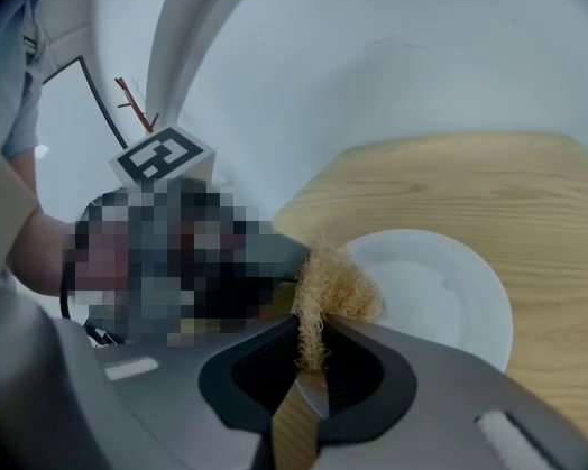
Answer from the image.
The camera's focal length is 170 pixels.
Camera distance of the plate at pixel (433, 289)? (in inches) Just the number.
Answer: 3.5
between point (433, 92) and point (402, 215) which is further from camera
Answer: point (433, 92)
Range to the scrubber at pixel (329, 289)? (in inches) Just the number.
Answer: 4.2
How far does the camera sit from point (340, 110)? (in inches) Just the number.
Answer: 14.5
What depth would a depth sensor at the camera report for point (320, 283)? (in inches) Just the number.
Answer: 4.2
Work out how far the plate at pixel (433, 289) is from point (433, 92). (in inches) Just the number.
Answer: 15.5
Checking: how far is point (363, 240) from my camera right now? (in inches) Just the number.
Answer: 5.7
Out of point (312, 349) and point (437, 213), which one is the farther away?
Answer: point (437, 213)
